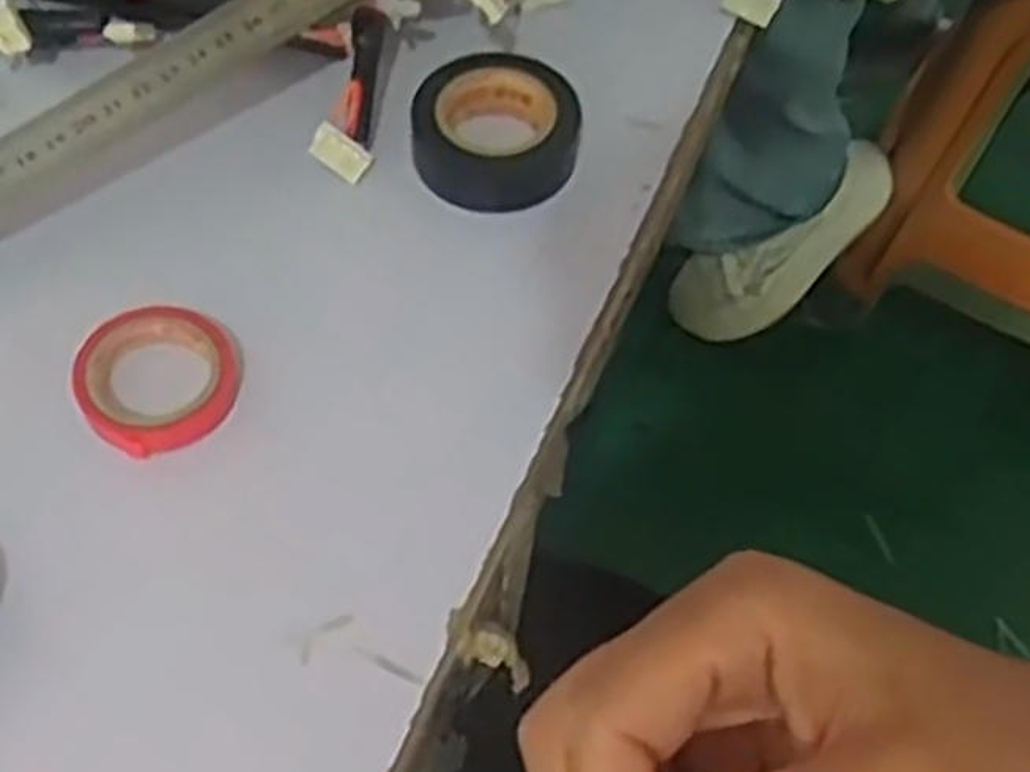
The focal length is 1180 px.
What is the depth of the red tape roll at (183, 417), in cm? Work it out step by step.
Endpoints: (70, 382), (241, 382)
Physical size ~ 4.8 cm
Size in pixels = 241 - 70 = 171 px
Depth = focal length * physical size / size in pixels = 1180 * 4.8 / 171 = 33.1 cm
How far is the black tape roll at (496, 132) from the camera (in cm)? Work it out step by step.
Endpoints: (410, 132), (581, 132)
Physical size ~ 5.4 cm
Size in pixels = 581 - 410 = 171 px
Depth = focal length * physical size / size in pixels = 1180 * 5.4 / 171 = 37.3 cm
